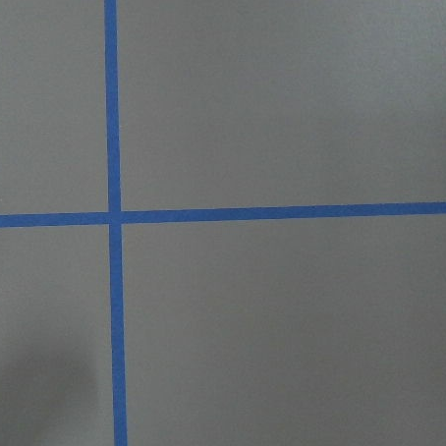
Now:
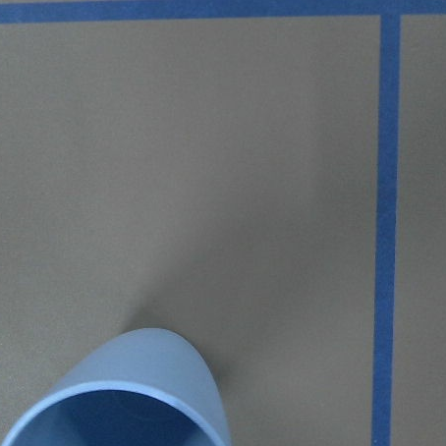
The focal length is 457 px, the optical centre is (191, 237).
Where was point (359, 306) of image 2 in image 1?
[102, 414]
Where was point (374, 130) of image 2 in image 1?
[108, 295]
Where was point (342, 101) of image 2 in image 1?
[86, 278]
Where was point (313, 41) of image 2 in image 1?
[67, 241]
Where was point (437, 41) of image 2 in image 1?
[145, 240]
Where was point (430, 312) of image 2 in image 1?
[151, 417]
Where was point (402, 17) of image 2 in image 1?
[122, 225]
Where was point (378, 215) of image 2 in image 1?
[113, 351]
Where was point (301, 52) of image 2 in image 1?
[59, 247]
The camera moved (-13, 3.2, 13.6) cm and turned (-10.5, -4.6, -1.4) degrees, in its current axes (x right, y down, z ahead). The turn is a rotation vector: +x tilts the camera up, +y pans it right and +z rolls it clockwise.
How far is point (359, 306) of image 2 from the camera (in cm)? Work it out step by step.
In image 1: (102, 414)
Lens distortion: small
Corrected for the turn = (102, 414) rotated by (10.5, 4.6, 1.4) degrees = (140, 320)
Shift in x = 140 - 359 = -219 px
Pixels from centre = 140 - 191 = -51 px
Depth = (focal length * move right - pixels from centre * move ahead) / shift = (457 * (-13) - (-51) * 13.6) / (-219) = (-5941 - (-693.6)) / (-219) = -5247.4 / (-219) = 24.0 cm
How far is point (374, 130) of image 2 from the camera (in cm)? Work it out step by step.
In image 1: (108, 295)
Lens distortion: small
Corrected for the turn = (108, 295) rotated by (10.5, 4.6, 1.4) degrees = (146, 209)
Shift in x = 146 - 374 = -228 px
Pixels from centre = 146 - 191 = -45 px
Depth = (focal length * move right - pixels from centre * move ahead) / shift = (457 * (-13) - (-45) * 13.6) / (-228) = (-5941 - (-612)) / (-228) = -5329 / (-228) = 23.4 cm
